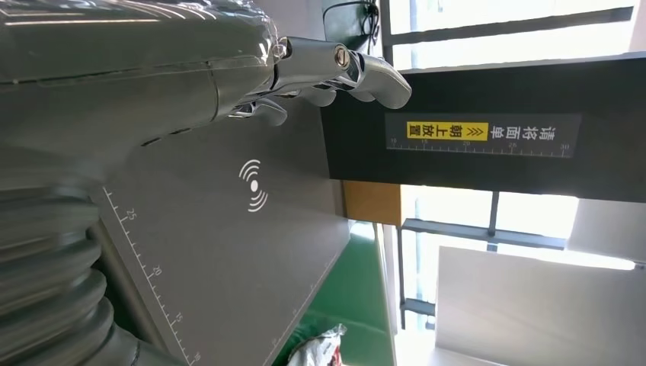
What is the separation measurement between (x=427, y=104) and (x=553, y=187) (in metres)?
0.164

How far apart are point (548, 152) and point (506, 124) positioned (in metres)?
0.051

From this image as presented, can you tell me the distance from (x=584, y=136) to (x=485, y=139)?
0.091 metres

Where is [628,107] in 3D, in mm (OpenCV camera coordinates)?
(287, -68, 306)

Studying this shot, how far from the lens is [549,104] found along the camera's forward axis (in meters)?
0.332

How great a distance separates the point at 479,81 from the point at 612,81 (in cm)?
11.4

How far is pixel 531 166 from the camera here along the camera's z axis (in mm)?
359

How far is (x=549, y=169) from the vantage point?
1.156ft

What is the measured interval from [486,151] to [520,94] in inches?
2.69

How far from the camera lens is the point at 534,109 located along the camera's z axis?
33.9cm

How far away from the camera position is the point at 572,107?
325mm

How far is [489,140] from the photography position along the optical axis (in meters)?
0.369

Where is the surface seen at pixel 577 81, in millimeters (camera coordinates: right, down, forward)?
(247, -97, 316)

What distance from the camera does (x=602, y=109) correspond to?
1.032 ft

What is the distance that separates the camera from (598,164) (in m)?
0.331

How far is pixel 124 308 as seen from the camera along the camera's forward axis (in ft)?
0.745

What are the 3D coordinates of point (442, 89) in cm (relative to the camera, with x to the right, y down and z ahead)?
(13.5, -10.3, 37.2)

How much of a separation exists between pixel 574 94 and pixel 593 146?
0.057 metres
